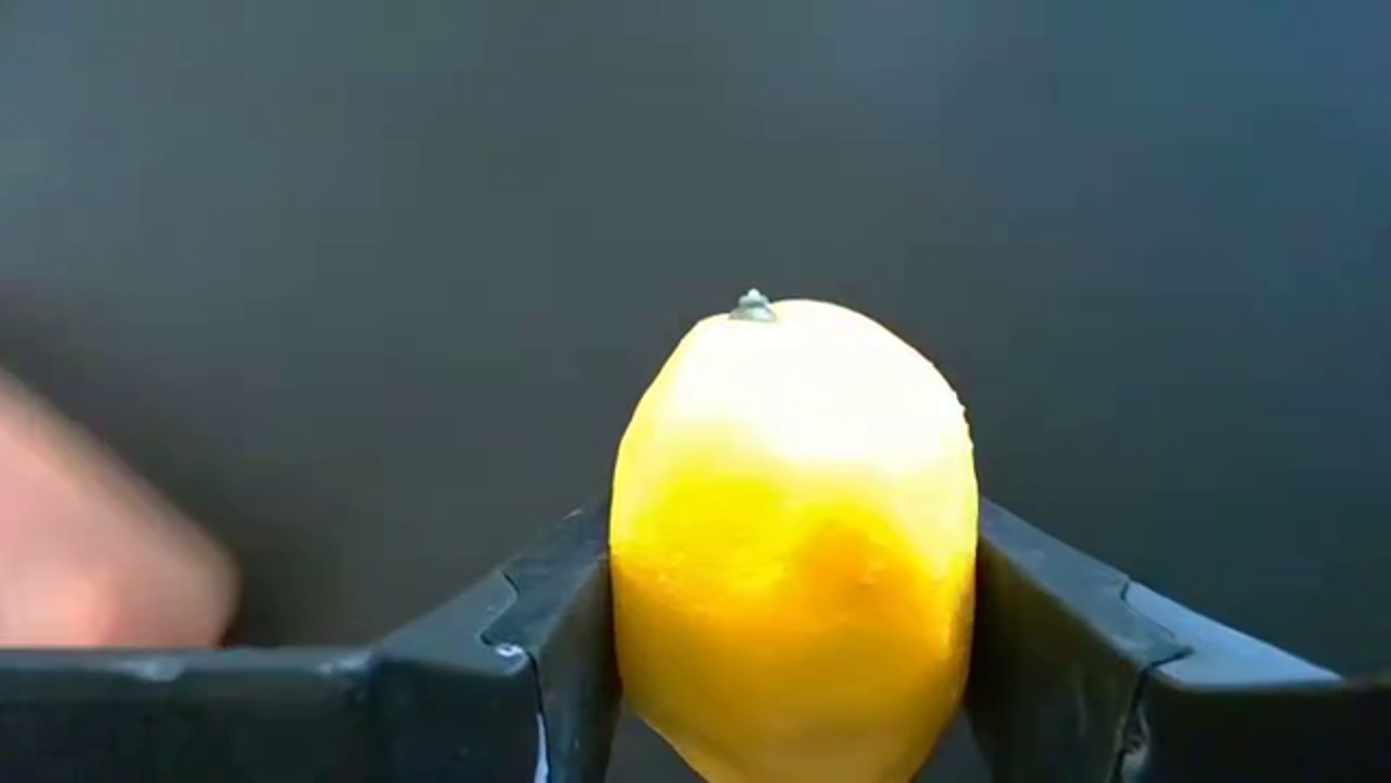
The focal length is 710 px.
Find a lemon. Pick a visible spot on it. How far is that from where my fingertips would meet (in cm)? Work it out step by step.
Where the fingertips would meet: at (767, 522), depth ≈ 11.0 cm
Lemon: at (794, 520), depth ≈ 7.4 cm
Forward = object depth - fingertip depth = 7.4 - 11.0 = -3.6 cm
Right of the fingertips ≈ 0.0 cm
Down from the fingertips ≈ -0.6 cm
Total distance = sqrt(forward^2 + right^2 + down^2) = sqrt((-3.6)^2 + 0.0^2 + (-0.6)^2) = 3.6 cm
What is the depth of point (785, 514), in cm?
7.4
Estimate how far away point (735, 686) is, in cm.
7.7
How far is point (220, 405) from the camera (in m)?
0.222
